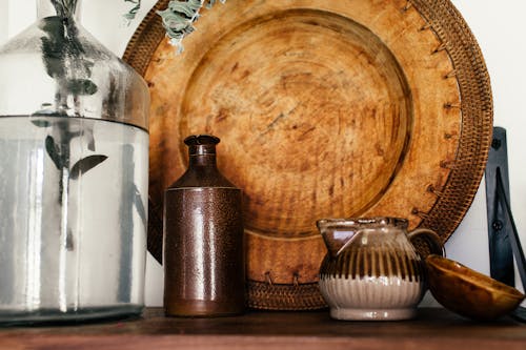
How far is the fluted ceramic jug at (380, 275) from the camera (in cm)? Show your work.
Opposite edges: (325, 255), (442, 254)
True size ≈ 14.2 cm
Apparent size = √((442 - 325)² + (255 - 254)²) = 117 px
Focal length ≈ 600 px
Depth = focal length · true size / apparent size = 600 · 14.2 / 117 = 72.8 cm
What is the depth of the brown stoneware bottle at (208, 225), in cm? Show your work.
Opposite edges: (199, 134), (204, 317)
True size ≈ 24.5 cm
Apparent size = √((204 - 199)² + (317 - 134)²) = 183 px
Depth = focal length · true size / apparent size = 600 · 24.5 / 183 = 80.3 cm
